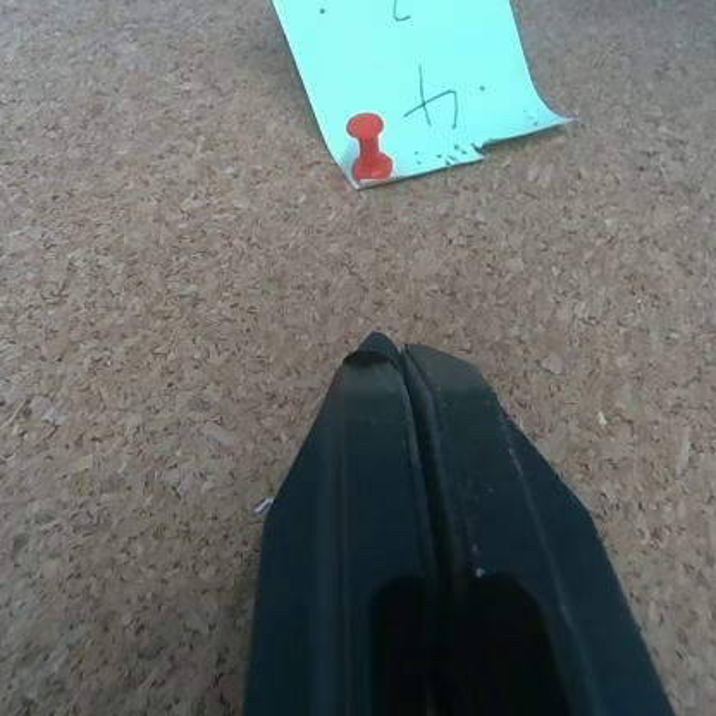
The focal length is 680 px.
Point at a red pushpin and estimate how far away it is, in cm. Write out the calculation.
Position in the image: (372, 148)
Edge pixels: (365, 112), (373, 179)
Apparent span = sqrt((373 - 365)^2 + (179 - 112)^2) = 67 px
True span ≈ 1.3 cm
Depth = focal length * true span / apparent span = 680 * 1.3 / 67 = 13.2 cm
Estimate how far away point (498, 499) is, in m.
0.066
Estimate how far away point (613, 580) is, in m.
0.061
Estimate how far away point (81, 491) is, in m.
0.093
